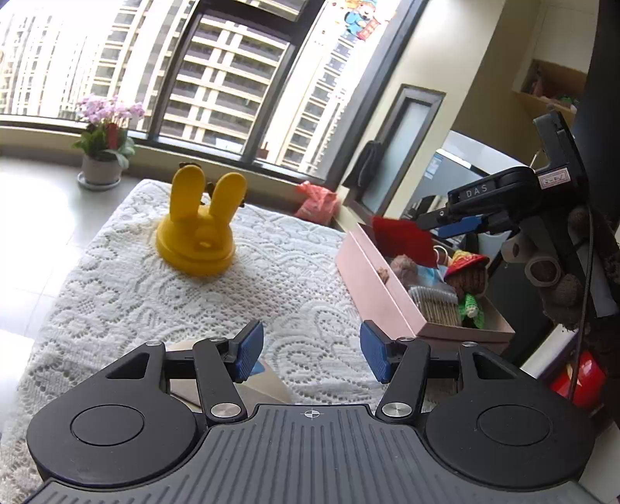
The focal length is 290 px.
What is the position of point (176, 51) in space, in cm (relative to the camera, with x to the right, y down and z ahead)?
(-79.7, -121.1, 126.2)

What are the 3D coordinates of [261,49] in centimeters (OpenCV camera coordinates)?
(-30.9, -128.7, 145.3)

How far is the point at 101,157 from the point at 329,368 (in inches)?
61.21

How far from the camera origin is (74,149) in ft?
4.019

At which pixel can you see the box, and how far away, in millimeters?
[382,289], 301 millimeters

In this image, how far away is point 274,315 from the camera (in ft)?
0.886

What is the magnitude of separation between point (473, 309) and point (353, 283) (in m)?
0.160

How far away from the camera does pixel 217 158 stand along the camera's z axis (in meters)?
1.748

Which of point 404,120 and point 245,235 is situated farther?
point 404,120

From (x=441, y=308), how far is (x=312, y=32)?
1914 millimetres

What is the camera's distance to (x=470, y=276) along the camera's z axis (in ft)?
1.112

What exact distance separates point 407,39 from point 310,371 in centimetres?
226.8

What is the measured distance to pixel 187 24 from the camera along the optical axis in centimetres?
117.5

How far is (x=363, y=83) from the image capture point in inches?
71.50

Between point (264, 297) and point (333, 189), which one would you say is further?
point (333, 189)

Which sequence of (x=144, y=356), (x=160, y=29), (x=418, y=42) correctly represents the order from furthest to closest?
(x=418, y=42) > (x=160, y=29) > (x=144, y=356)

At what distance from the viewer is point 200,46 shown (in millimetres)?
1318

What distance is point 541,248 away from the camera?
201 mm
